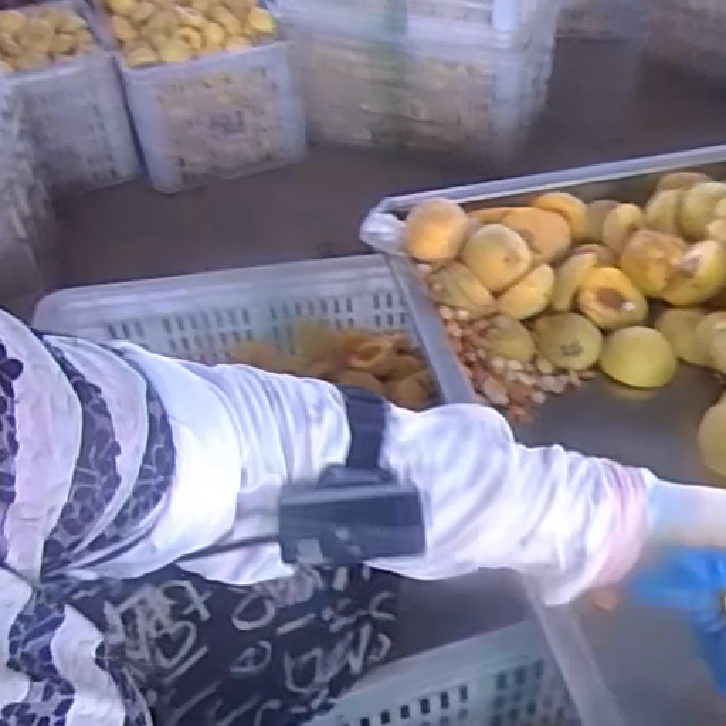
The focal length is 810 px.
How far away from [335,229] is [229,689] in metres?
1.208

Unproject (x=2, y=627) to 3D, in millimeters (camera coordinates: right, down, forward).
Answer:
(-126, 92, 291)

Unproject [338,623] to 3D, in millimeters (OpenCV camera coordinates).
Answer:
(-18, 189, 598)

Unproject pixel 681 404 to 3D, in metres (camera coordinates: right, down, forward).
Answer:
(0.299, 0.039, 0.757)

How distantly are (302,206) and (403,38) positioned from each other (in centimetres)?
38.5

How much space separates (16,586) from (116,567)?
0.091 m

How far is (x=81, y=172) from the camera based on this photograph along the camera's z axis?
1746 mm

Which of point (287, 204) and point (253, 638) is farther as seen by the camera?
point (287, 204)

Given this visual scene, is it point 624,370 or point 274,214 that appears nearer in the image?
point 624,370

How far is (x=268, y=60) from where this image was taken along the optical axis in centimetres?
158.3

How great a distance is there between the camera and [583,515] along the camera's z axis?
0.424 metres

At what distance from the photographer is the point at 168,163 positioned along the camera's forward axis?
172.9 centimetres

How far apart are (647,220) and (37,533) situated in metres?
0.668

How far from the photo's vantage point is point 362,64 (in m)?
1.666

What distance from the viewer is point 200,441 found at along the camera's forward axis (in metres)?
0.365

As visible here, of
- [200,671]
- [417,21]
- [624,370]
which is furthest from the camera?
[417,21]

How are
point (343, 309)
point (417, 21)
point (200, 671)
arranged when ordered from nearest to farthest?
point (200, 671) → point (343, 309) → point (417, 21)

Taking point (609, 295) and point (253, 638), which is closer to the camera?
point (253, 638)

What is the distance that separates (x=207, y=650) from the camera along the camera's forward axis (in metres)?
0.560

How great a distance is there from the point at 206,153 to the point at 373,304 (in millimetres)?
807

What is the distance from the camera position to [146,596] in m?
0.574

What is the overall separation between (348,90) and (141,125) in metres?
0.437

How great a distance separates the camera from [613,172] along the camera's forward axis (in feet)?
2.805
